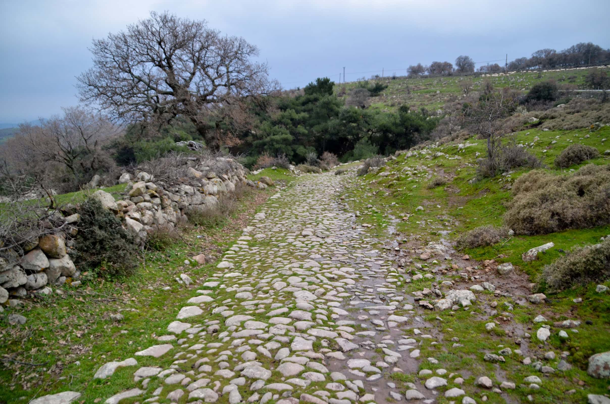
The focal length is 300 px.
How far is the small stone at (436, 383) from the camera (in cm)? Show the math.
Opposite edges: (424, 385), (446, 379)
Physical span ≈ 21.3 cm
Apparent span = √((446 − 424)² + (385 − 379)²) = 23 px
Depth = focal length × physical span / apparent span = 300 × 21.3 / 23 = 277.8 cm
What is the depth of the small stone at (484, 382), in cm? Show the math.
Opposite edges: (475, 381), (492, 385)
Physical span ≈ 16.4 cm
Apparent span = √((492 − 475)² + (385 − 381)²) = 17 px
Depth = focal length × physical span / apparent span = 300 × 16.4 / 17 = 289.4 cm
